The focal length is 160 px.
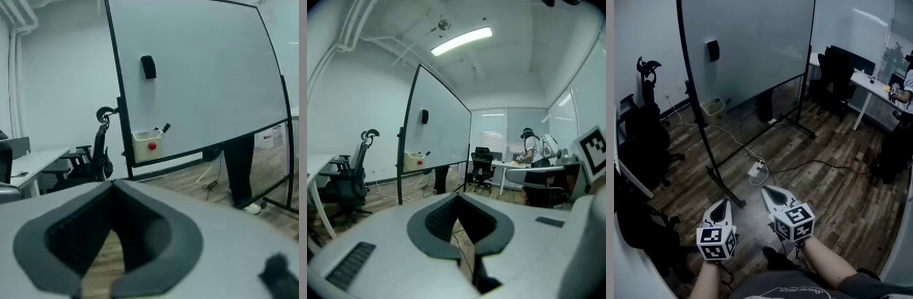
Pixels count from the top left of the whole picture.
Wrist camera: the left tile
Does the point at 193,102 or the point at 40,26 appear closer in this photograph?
the point at 193,102

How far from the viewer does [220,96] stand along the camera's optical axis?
820mm

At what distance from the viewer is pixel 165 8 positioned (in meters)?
0.647

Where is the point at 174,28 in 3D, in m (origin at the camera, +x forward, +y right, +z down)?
(0.682, 0.168, -0.622)

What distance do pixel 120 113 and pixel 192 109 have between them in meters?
0.362

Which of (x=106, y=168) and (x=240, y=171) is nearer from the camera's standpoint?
(x=240, y=171)

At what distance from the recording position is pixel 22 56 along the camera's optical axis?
5.516ft

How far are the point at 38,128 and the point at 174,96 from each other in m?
2.218

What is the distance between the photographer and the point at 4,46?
1.265m

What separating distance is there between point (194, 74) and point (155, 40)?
0.267 meters

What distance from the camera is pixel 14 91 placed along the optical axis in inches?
64.41

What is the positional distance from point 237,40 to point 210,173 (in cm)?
211.9

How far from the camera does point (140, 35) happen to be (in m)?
0.638

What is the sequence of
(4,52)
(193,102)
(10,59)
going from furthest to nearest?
1. (10,59)
2. (4,52)
3. (193,102)

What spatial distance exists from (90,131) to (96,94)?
595 mm

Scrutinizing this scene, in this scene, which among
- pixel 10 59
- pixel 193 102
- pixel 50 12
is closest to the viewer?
pixel 193 102

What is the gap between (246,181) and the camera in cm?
155.8

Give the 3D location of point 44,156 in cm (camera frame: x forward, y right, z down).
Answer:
(169.9, -127.9, 14.8)

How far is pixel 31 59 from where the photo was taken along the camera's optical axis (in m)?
1.747

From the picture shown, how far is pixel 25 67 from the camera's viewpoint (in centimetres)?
174.0

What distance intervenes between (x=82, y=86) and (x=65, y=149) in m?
1.011

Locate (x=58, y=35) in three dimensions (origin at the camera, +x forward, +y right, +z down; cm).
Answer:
(180.0, -144.2, -181.0)
